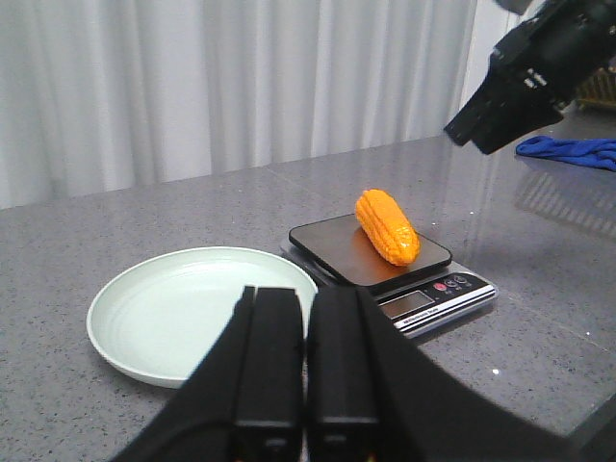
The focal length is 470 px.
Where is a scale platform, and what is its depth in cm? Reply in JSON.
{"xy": [426, 294], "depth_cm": 45.3}
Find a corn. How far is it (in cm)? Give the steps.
Location: (390, 231)
Edge pixels: (370, 238), (404, 215)
Size in pixels = sqrt((404 - 370)^2 + (238 - 215)^2) = 41 px
True size: about 4.2 cm
Depth = focal length * true size / size in pixels = 470 * 4.2 / 41 = 48.1 cm
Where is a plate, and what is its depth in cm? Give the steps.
Location: (157, 318)
Edge pixels: (98, 351), (297, 265)
Size in pixels = sqrt((297 - 98)^2 + (351 - 265)^2) = 217 px
True size: about 19.6 cm
Depth = focal length * true size / size in pixels = 470 * 19.6 / 217 = 42.5 cm
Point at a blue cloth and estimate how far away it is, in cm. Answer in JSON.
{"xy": [589, 153], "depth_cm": 95.3}
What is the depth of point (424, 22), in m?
1.00
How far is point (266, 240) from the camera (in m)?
0.60
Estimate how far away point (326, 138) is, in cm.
96.0
